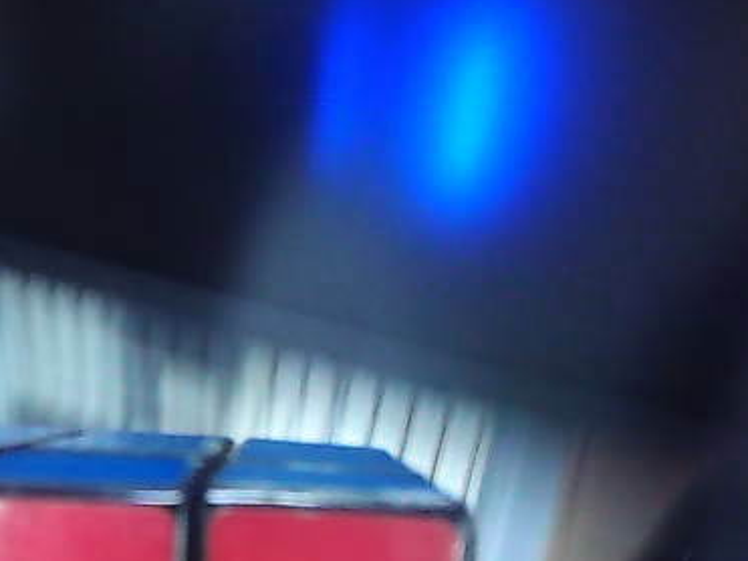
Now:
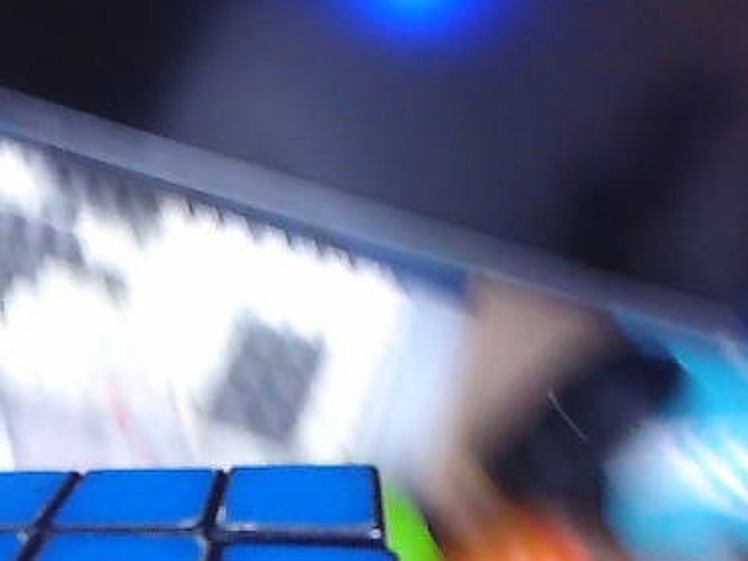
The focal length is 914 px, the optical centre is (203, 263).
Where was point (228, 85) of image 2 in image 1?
[292, 257]
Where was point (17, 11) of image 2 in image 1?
[90, 201]
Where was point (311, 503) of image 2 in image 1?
on the gripper
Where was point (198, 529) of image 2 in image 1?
on the gripper
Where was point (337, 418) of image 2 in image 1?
out of view
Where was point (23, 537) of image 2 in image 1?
on the gripper
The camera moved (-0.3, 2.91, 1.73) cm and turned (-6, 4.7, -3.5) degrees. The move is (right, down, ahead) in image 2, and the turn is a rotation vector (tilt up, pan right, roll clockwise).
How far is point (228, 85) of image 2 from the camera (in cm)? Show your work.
Same point in image 1: (292, 257)
Lens distortion: small
Corrected for the turn = (292, 257) rotated by (6, -4.7, 3.5) degrees = (220, 164)
Disparity in y = 164 - 85 = 79 px
Pixels from centre = 164 - 263 = -99 px
Depth = (focal length * move down - pixels from centre * move ahead) / disparity = (914 * 2.91 - (-99) * 1.73) / 79 = (2659.74 - (-171.27)) / 79 = 2831.01 / 79 = 35.8 cm
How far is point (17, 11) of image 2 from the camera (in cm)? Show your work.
Same point in image 1: (90, 201)
Lens distortion: small
Corrected for the turn = (90, 201) rotated by (6, -4.7, 3.5) degrees = (18, 93)
Disparity in y = 93 - 11 = 82 px
Pixels from centre = 93 - 263 = -170 px
Depth = (focal length * move down - pixels from centre * move ahead) / disparity = (914 * 2.91 - (-170) * 1.73) / 82 = (2659.74 - (-294.1)) / 82 = 2953.84 / 82 = 36.0 cm
